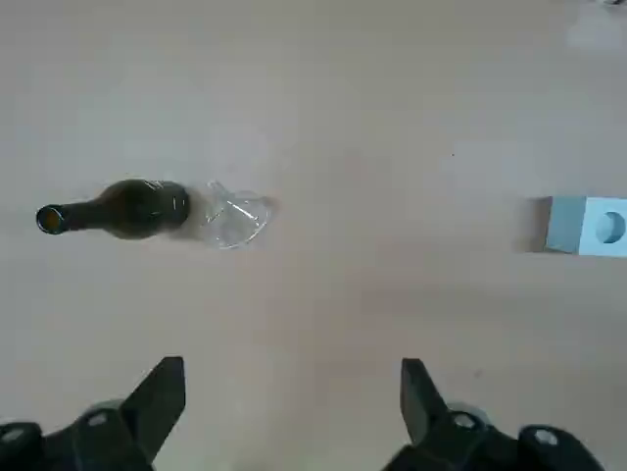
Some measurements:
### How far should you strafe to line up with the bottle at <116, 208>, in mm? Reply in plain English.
The lateral shift required before the jaws line up with the bottle at <116, 208> is 240 mm to the left.

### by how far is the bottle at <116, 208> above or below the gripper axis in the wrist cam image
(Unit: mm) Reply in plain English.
According to the wrist camera, the bottle at <116, 208> sits relative to the claw's center line at 51 mm up.

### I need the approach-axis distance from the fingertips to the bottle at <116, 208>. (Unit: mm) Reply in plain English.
Projected onto the approach axis, the distance from the fingertips to the bottle at <116, 208> comes to 310 mm.

